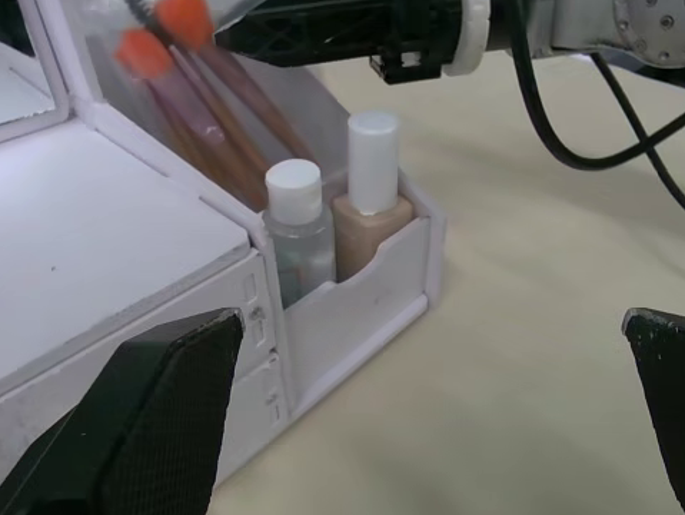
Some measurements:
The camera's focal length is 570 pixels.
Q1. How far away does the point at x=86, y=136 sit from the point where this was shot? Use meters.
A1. 0.265 m

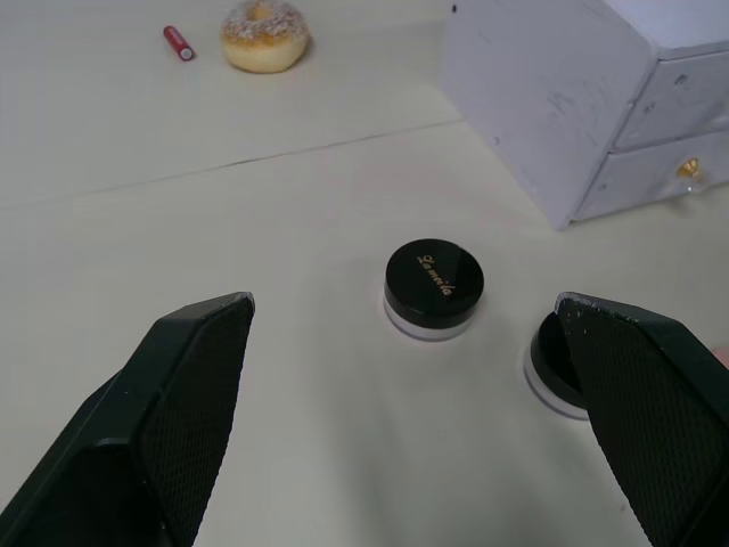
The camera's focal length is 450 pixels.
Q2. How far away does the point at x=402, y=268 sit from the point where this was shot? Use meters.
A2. 0.248 m

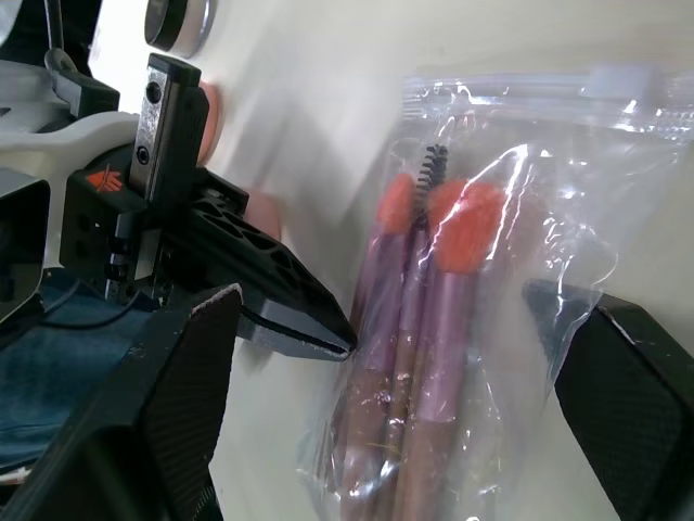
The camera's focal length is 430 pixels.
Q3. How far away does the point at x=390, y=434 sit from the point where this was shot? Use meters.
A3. 0.113 m

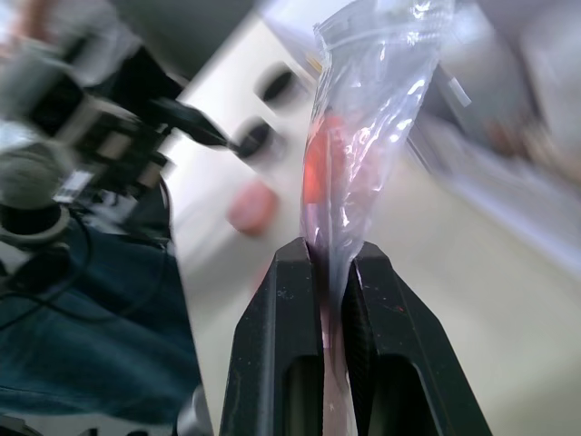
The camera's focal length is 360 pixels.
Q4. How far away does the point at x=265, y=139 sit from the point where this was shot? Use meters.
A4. 0.408 m

